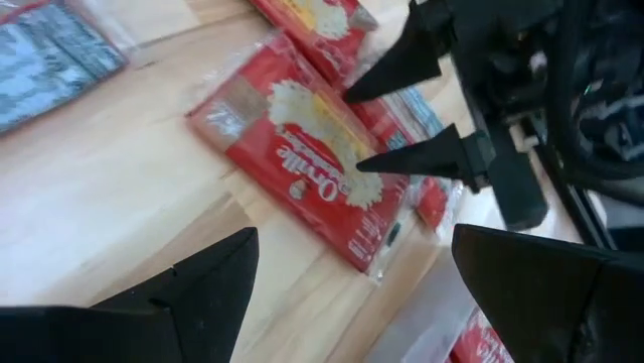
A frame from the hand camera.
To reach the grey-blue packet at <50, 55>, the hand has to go left.
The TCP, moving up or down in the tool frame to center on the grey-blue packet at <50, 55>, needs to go 6.1 cm up.
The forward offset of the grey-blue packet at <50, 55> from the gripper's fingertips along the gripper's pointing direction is 7.5 cm.
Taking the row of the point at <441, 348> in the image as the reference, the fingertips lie above it.
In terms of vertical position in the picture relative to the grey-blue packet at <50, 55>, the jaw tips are further down.
